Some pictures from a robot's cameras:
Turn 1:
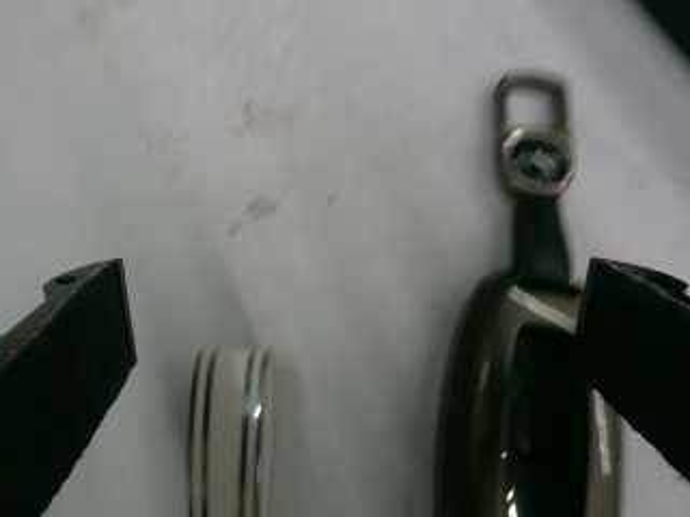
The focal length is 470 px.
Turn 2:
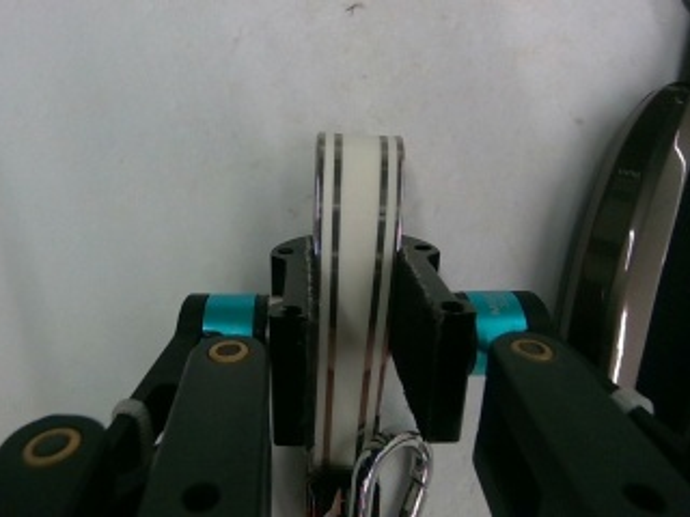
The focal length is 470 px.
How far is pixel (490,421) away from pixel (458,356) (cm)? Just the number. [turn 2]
1
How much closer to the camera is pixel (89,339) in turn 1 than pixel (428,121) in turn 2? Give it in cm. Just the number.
4
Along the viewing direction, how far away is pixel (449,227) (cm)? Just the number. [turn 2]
11
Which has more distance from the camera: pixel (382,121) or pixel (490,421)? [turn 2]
pixel (382,121)
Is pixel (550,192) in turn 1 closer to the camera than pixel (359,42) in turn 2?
nope
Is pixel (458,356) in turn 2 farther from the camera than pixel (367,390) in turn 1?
nope
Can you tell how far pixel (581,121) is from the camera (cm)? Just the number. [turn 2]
12
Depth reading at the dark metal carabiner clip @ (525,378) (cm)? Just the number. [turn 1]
11
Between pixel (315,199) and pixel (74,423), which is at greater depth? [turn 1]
pixel (315,199)
